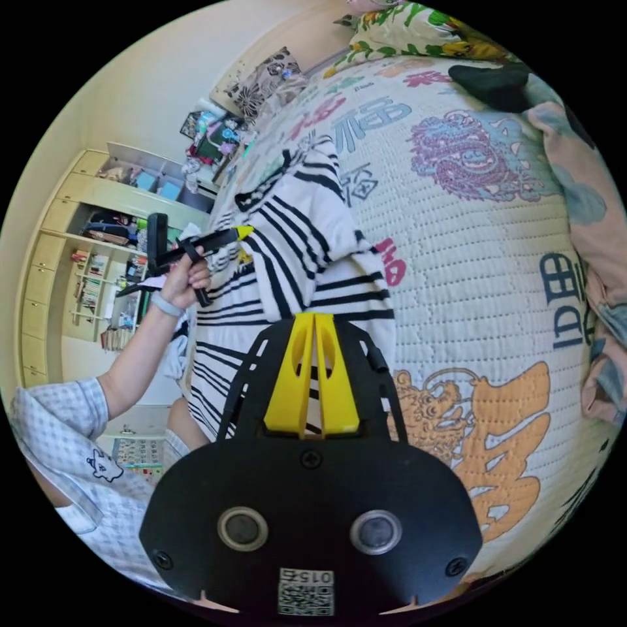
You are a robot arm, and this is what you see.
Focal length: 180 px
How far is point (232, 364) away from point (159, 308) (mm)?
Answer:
171 mm.
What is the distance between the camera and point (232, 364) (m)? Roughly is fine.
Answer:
0.27 m.
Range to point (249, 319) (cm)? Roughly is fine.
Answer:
24 cm.
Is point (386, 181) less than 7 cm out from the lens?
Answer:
No.
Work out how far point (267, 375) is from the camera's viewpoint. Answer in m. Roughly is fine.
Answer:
0.08 m.
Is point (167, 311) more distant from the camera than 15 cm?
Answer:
Yes.
